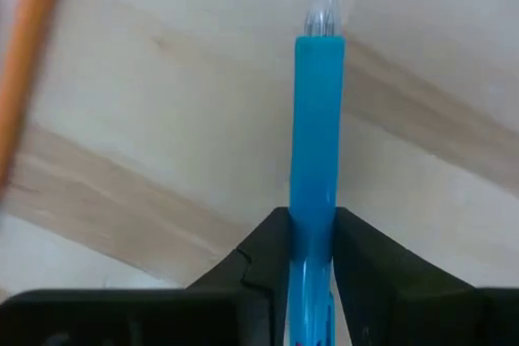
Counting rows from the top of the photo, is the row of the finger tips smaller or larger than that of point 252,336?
smaller
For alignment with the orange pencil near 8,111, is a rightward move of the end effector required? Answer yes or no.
no
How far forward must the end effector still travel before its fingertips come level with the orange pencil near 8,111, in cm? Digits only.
1.6
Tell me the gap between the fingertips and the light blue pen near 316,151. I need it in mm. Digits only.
27
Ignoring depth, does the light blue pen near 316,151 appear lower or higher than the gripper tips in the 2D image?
higher
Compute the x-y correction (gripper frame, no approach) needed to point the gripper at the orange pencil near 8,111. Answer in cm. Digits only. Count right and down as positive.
[-10.2, -3.3]
